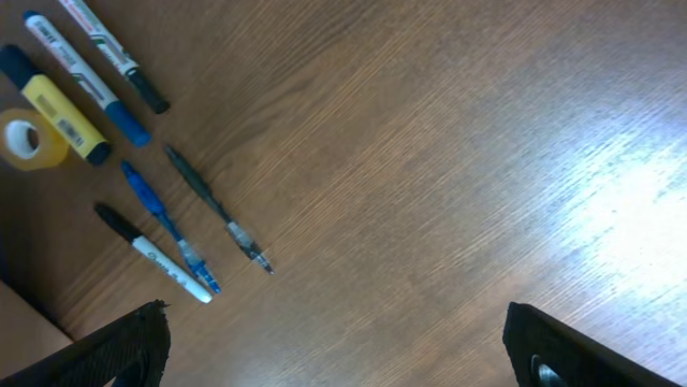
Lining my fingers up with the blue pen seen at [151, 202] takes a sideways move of 168 millimetres left.
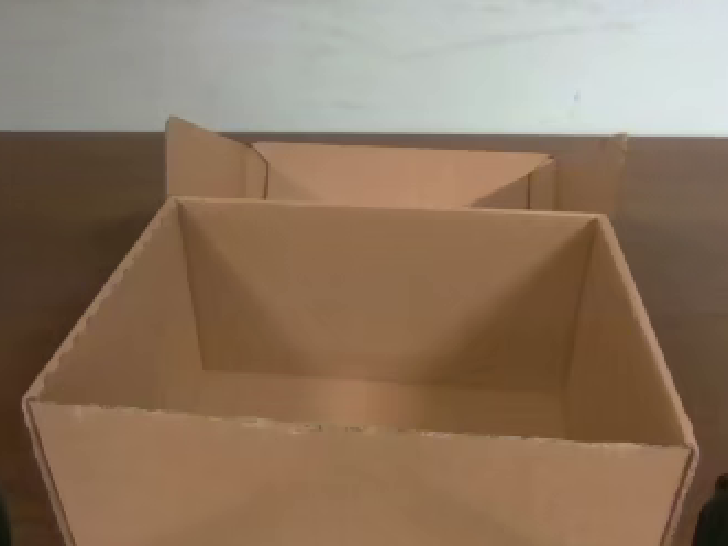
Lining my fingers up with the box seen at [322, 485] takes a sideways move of 12 millimetres left.
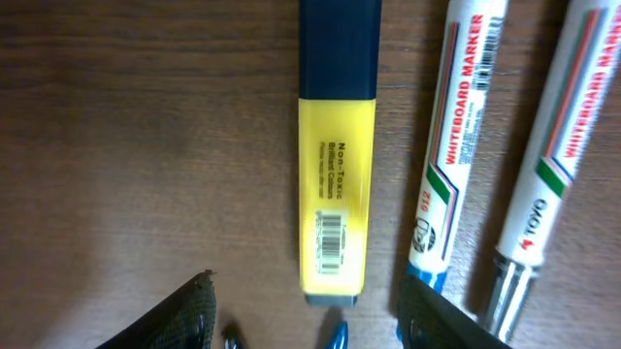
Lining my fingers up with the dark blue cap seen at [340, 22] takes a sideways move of 9 millimetres right.
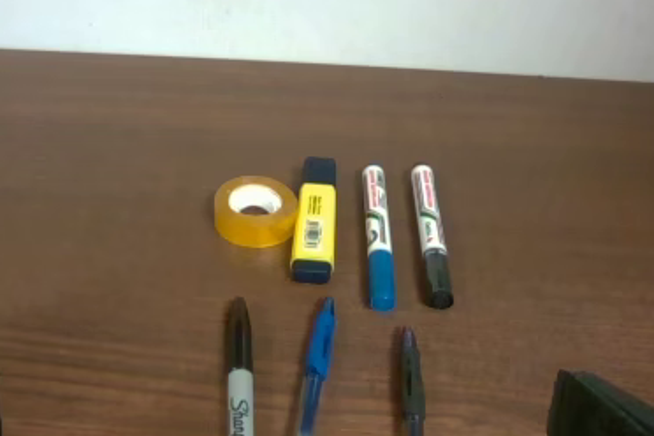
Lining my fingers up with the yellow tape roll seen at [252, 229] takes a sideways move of 19 millimetres left.
